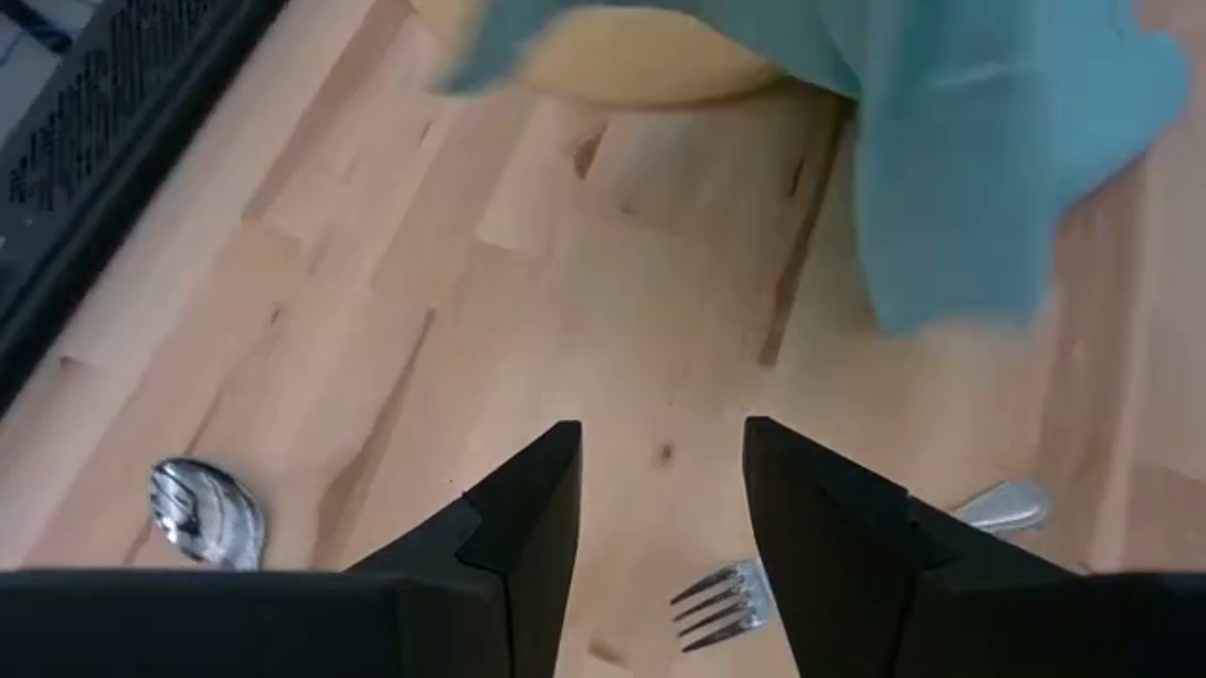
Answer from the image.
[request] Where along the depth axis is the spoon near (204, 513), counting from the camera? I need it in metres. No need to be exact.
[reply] Around 0.27 m.
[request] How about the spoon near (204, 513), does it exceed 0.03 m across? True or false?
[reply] true
